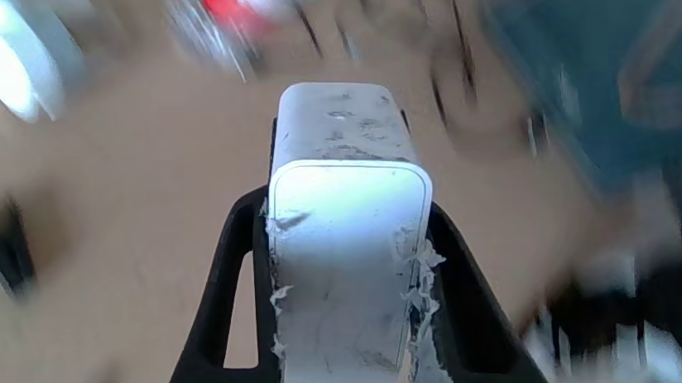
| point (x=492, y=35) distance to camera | 77.7 centimeters. |
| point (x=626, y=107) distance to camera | 72.8 centimeters. |
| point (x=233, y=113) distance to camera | 49.2 centimeters. |
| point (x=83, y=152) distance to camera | 38.9 centimeters. |
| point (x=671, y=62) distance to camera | 66.8 centimeters. |
